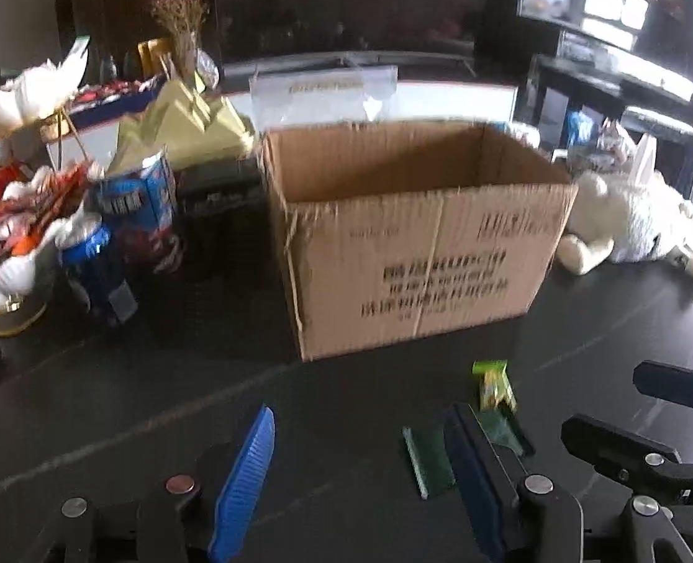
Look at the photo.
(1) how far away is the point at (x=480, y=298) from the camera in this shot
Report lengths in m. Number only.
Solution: 0.321
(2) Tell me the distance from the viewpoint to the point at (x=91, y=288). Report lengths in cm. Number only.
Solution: 30.5
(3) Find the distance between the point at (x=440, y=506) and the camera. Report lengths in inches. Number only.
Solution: 8.9
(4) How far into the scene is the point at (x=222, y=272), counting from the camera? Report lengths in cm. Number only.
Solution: 41.4
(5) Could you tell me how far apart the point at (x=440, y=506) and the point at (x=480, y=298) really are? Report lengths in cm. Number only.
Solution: 17.8
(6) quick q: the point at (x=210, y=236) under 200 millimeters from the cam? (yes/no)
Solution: No
